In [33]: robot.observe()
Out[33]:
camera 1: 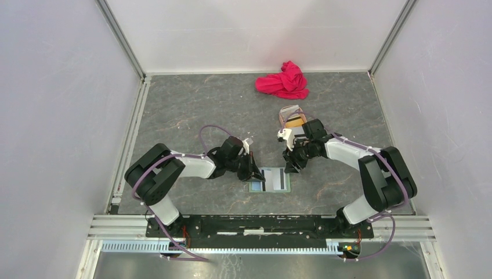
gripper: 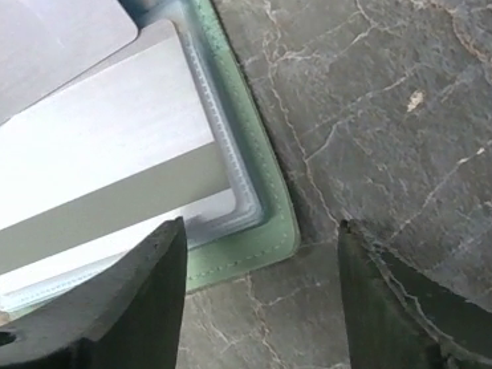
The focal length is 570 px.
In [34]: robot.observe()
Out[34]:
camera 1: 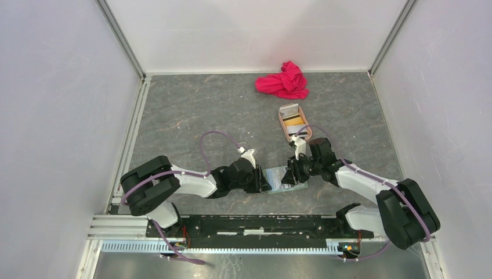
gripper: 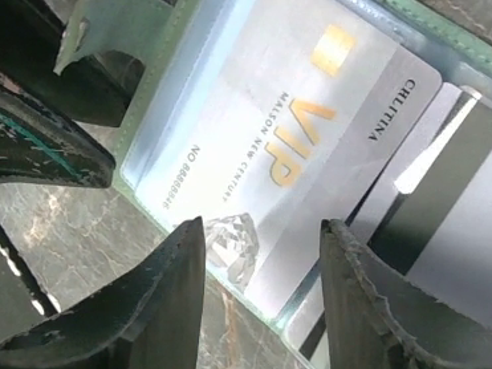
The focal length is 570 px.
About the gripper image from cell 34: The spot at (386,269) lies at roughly 11 cm from the camera.
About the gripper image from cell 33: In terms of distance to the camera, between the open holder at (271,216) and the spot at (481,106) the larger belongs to the open holder at (271,216).
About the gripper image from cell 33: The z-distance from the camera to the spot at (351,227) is 14 cm.
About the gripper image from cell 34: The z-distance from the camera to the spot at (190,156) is 18 cm.
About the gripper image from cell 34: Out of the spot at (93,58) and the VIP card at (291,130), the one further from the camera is the spot at (93,58).
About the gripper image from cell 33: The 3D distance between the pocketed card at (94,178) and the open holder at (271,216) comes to 5 cm.
